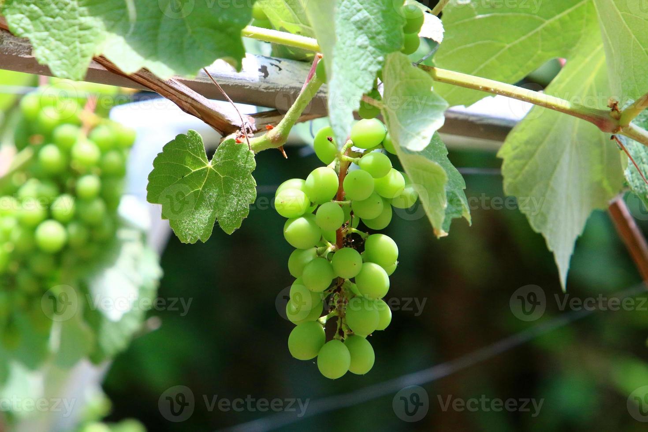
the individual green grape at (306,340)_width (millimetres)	12
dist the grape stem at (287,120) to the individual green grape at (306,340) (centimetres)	7.5
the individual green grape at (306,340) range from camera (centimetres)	29.2
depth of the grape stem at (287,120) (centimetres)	28.7
